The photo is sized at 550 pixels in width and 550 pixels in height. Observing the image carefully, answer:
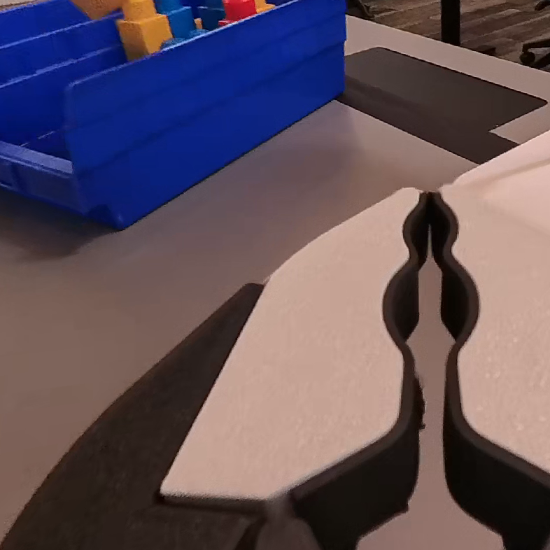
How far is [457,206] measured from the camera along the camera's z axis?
110 mm

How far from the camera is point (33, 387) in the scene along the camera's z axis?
313 mm

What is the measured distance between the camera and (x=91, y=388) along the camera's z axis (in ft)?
0.994

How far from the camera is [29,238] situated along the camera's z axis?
0.425 metres

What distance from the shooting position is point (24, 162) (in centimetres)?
39.8

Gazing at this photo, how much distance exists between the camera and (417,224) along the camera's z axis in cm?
11.1

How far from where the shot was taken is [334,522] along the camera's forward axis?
72 mm

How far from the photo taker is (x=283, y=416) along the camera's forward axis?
7.7cm

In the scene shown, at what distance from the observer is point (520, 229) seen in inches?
3.95
